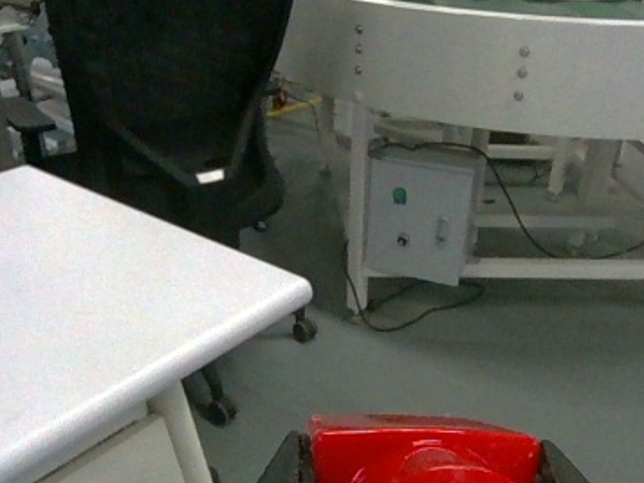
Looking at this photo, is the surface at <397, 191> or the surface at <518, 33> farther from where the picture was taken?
surface at <397, 191>

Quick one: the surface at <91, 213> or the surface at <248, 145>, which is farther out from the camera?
surface at <248, 145>

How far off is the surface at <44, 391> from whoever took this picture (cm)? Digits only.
52.7

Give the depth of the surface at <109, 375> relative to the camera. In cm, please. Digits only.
54.3

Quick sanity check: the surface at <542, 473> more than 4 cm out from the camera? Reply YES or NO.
YES.

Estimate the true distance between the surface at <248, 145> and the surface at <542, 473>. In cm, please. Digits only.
150.2

